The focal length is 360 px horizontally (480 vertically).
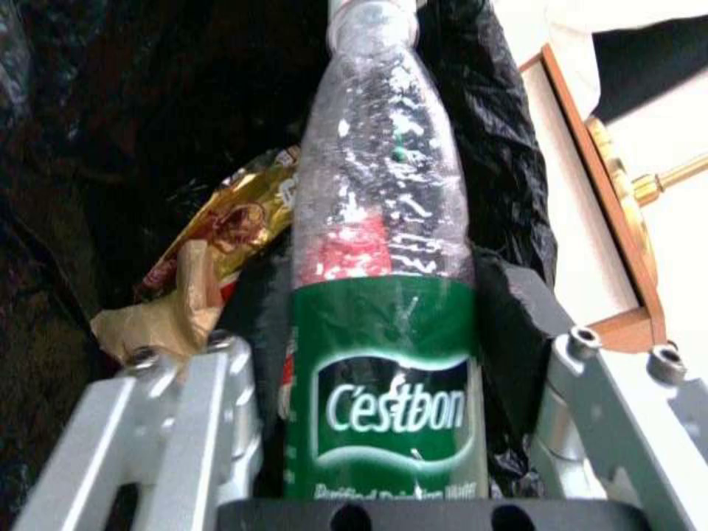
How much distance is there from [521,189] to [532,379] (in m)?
0.15

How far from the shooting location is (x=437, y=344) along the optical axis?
0.09m

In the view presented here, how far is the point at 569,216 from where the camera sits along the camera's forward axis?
48.6cm

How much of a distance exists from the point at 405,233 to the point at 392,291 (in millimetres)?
13

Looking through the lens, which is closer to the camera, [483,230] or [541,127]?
[483,230]

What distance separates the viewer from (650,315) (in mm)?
400

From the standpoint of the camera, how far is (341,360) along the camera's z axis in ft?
0.30

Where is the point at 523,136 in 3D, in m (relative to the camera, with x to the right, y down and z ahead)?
(0.096, -0.054, 0.203)

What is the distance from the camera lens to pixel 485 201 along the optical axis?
22.1 cm

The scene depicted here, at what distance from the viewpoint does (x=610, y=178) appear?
505 mm

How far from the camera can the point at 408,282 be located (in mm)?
93

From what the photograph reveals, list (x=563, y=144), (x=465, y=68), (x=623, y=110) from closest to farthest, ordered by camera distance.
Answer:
(x=465, y=68), (x=563, y=144), (x=623, y=110)

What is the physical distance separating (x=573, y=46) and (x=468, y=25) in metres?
0.69

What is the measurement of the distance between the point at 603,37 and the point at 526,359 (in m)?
0.93

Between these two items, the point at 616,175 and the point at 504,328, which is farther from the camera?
the point at 616,175

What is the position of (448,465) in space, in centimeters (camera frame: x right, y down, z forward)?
(2.4, 3.8, 8.9)

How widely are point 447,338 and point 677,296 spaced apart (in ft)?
2.66

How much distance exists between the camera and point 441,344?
9.2 centimetres

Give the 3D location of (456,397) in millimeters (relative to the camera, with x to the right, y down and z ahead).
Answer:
(26, 26, 92)

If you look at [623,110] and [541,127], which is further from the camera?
[623,110]

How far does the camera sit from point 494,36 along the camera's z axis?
193mm

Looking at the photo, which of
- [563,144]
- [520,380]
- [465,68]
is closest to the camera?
[520,380]

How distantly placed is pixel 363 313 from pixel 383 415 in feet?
0.06
